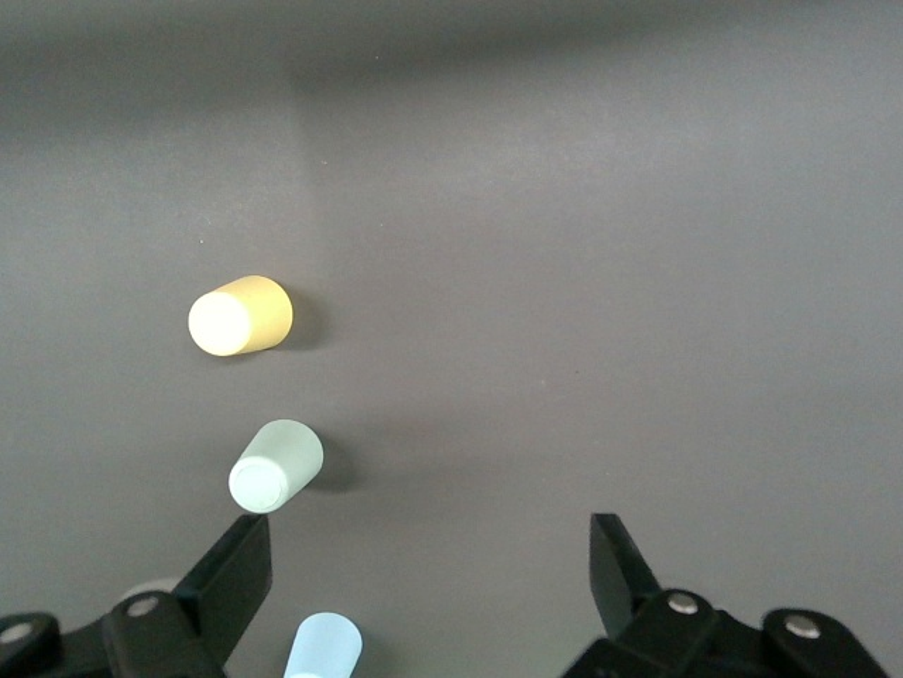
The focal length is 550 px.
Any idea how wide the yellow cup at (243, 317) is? 0.067 m.
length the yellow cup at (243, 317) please 0.101 m.
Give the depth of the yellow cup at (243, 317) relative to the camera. 0.478 m.
